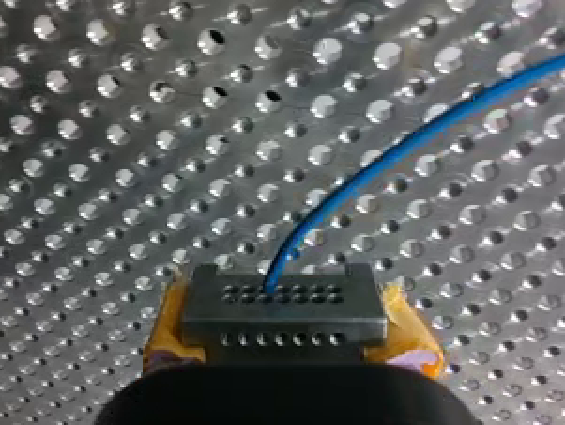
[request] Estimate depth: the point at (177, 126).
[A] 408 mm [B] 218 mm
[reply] [B] 218 mm
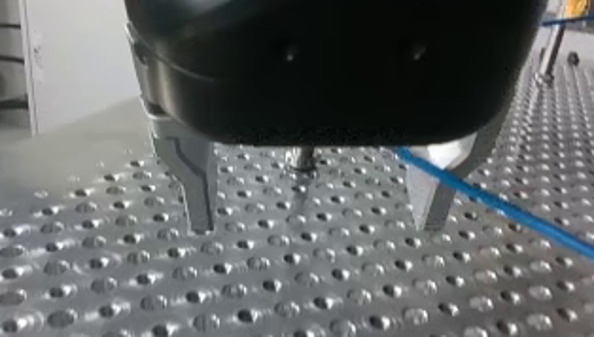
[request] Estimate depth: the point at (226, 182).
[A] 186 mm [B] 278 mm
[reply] [B] 278 mm
